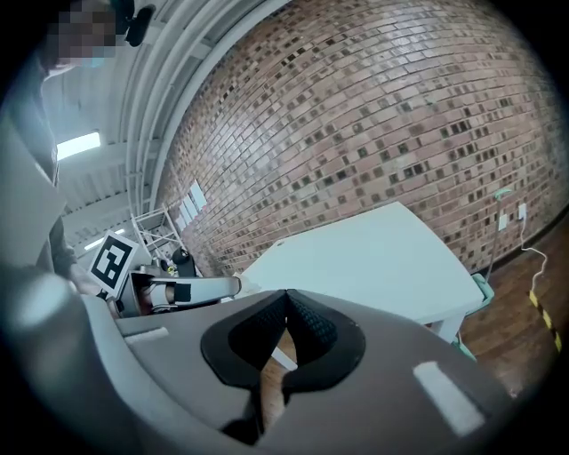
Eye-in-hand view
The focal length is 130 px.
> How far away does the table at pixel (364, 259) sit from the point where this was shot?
About 33.2 cm.
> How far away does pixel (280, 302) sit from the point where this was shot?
About 9.2 cm.
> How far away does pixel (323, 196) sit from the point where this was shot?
About 73.0 cm.
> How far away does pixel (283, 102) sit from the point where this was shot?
About 61.8 cm.
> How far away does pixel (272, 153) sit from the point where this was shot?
About 77.0 cm.
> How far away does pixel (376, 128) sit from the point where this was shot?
About 48.0 cm.
